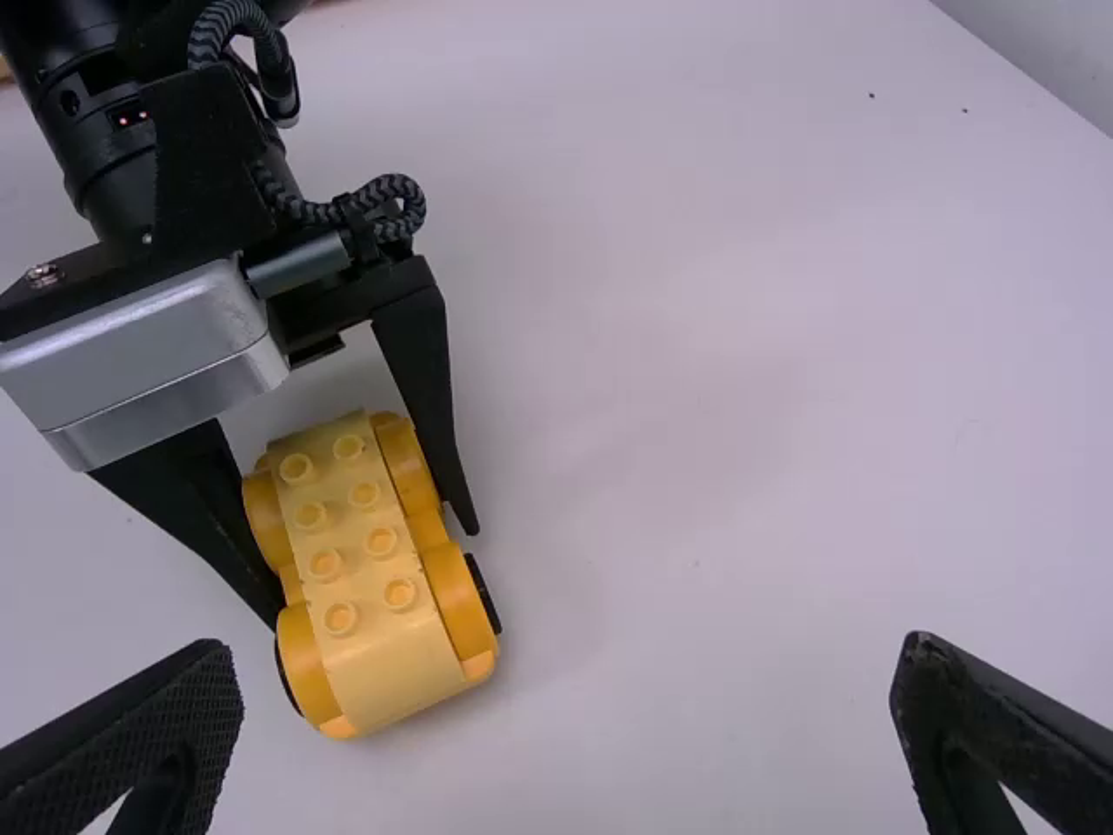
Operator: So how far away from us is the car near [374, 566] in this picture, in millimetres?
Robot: 191 millimetres
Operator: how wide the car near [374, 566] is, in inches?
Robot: 1.9 inches
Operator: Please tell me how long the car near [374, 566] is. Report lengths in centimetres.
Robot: 9.0 centimetres
